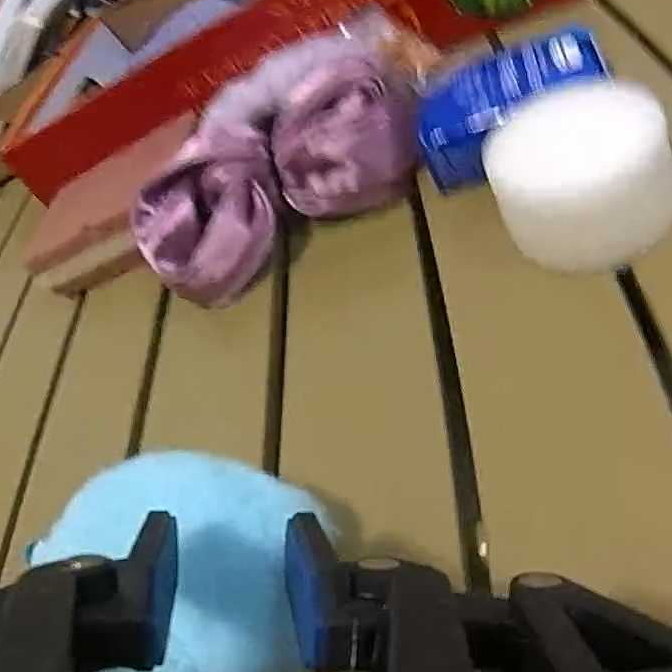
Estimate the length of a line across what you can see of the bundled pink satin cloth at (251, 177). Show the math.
Real size ≈ 12.6 cm
Edge pixels: (139, 248), (405, 81)
Size in pixels = √((405 − 139)² + (248 − 81)²) = 314 px
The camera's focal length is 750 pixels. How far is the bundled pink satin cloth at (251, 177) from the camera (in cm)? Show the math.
Distance = focal length × real size / size in pixels = 750 × 12.6 / 314 = 30.1 cm
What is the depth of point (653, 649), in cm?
7.1
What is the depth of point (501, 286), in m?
0.220
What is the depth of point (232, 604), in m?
0.142
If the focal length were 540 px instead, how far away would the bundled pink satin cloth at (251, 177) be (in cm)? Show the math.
Distance = focal length × real size / size in pixels = 540 × 12.6 / 314 = 21.7 cm
